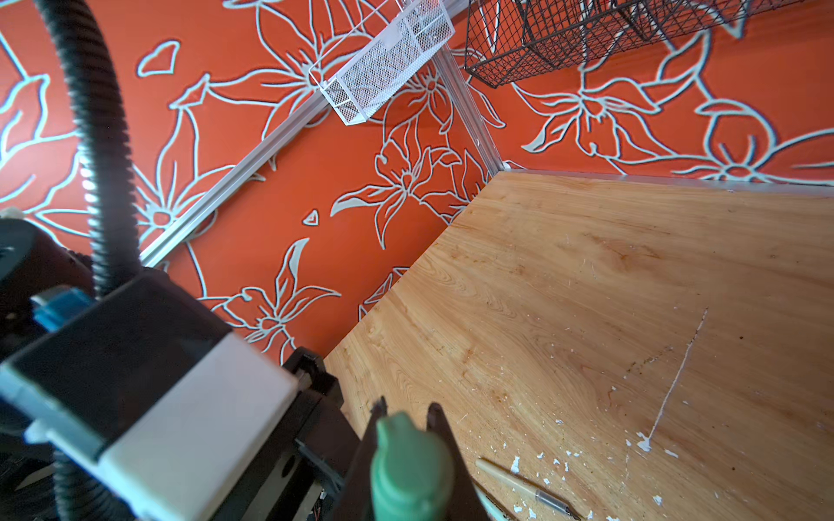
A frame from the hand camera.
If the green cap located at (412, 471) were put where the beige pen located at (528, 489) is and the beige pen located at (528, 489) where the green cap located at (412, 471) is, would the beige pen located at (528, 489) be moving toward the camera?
yes
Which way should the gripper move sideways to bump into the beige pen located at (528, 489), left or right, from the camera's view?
right
